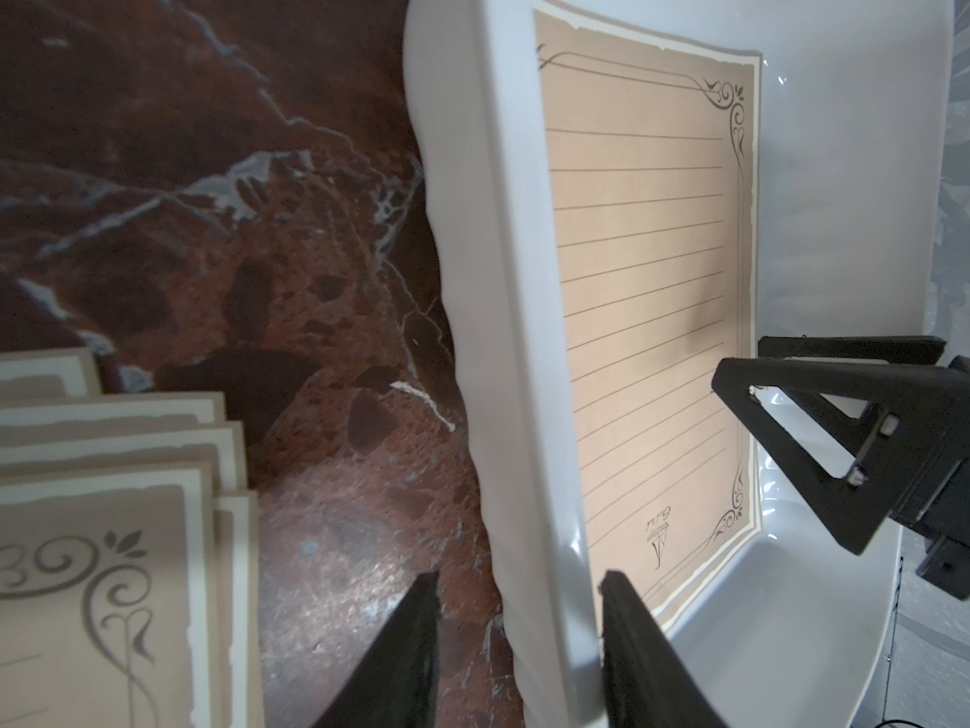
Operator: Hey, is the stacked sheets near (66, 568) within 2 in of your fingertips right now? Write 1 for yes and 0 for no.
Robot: 0
